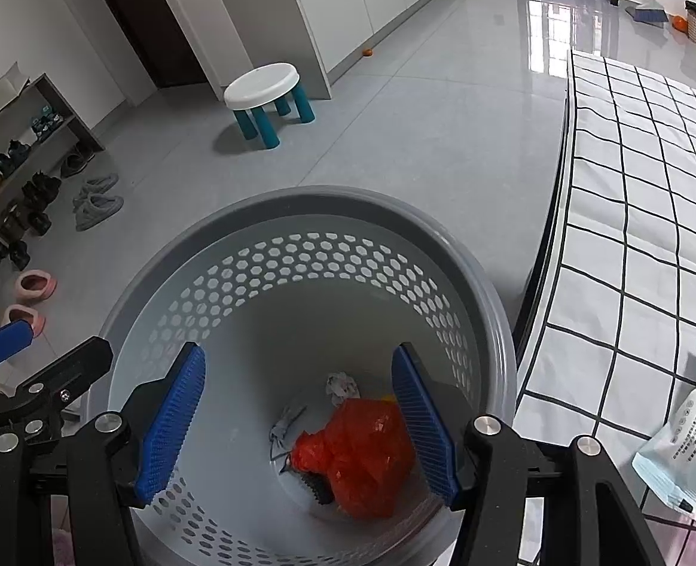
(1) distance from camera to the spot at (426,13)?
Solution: about 64.8 in
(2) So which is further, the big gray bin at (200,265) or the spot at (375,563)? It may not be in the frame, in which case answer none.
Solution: the big gray bin at (200,265)
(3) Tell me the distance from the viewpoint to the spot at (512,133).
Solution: about 37.5 in
